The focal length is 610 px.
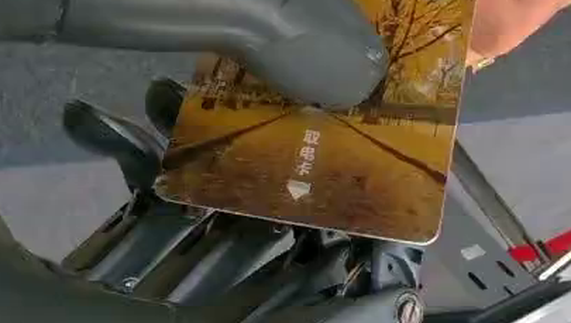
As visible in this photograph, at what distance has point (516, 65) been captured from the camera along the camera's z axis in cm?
268.8

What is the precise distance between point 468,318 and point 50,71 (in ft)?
3.691

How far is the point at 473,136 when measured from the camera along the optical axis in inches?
123.05

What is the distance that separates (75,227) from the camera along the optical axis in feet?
6.980

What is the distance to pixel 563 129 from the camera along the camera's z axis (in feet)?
12.224

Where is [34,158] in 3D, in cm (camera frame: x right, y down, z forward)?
(-68.1, -0.7, 178.9)

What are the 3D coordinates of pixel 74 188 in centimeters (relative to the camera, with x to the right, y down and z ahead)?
(-63.5, 8.3, 196.4)

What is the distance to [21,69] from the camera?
4.979 feet

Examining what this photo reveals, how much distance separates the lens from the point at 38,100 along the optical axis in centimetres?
161.9

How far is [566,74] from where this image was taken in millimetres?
3042

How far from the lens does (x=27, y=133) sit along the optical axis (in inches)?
66.90

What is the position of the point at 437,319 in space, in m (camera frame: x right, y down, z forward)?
(0.298, 0.309, 1.157)

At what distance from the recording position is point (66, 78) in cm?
159.3
